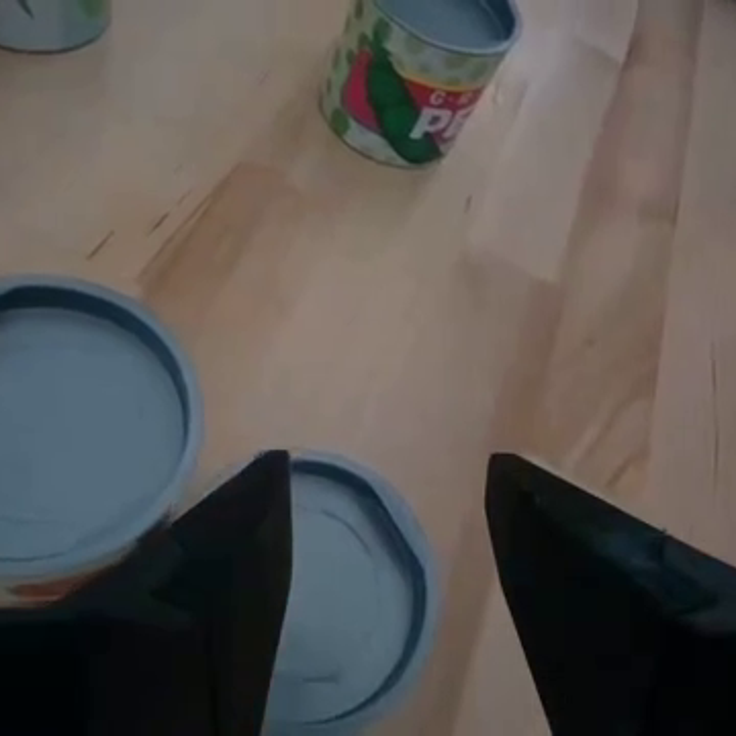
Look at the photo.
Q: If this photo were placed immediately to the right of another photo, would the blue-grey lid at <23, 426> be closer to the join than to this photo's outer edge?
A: yes
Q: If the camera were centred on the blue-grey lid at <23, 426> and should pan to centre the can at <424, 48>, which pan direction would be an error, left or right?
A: left
